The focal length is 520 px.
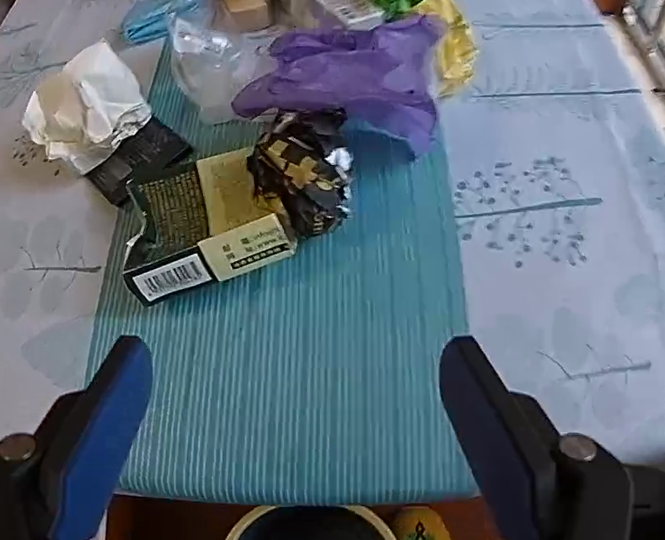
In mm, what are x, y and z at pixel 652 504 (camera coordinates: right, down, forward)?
(56, 43, 71)

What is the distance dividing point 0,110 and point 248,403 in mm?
371

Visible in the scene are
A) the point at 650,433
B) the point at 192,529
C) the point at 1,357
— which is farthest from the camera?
the point at 192,529

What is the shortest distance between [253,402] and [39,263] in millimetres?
187

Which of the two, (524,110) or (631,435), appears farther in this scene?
(524,110)

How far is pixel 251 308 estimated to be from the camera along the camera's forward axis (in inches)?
11.95

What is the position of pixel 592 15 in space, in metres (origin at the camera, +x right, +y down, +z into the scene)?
(0.251, -0.229, 0.397)

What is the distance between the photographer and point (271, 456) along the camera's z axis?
0.27 metres

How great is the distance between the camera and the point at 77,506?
0.07 meters

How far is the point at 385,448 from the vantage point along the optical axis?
0.867 ft

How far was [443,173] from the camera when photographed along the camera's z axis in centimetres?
33.4

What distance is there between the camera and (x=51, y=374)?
0.29 meters

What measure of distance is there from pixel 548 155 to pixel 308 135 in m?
0.18

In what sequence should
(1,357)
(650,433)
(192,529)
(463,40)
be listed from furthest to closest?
(192,529), (463,40), (1,357), (650,433)

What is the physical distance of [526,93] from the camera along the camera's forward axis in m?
0.36

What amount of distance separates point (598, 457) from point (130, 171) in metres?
0.34

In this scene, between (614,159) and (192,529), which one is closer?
(614,159)

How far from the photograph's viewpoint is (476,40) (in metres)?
0.39

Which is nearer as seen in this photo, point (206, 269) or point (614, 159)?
point (206, 269)

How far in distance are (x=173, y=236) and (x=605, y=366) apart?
0.27 m

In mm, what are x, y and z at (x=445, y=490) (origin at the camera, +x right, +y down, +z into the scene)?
(61, 119, 254)

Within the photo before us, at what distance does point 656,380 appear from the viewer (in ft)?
0.86

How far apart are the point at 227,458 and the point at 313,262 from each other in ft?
0.42
